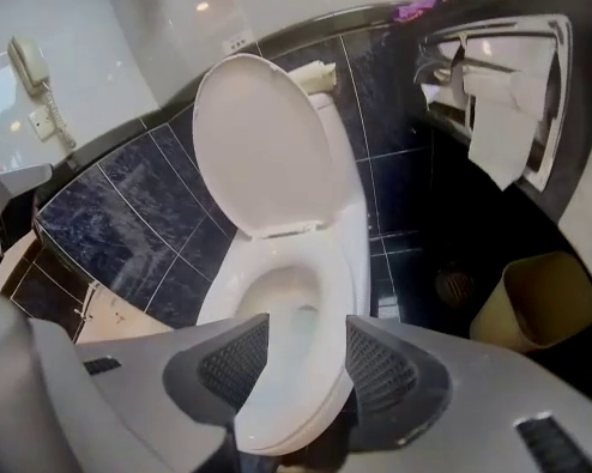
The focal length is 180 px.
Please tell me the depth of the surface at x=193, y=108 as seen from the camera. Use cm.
Close to 52.6 cm.
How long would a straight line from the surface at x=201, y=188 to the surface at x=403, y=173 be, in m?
Around 0.836 m.
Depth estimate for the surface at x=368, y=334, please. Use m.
The camera is 0.080 m from the surface at x=368, y=334.
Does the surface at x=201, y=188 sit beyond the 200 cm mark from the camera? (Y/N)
N
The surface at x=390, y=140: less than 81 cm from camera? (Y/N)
Y
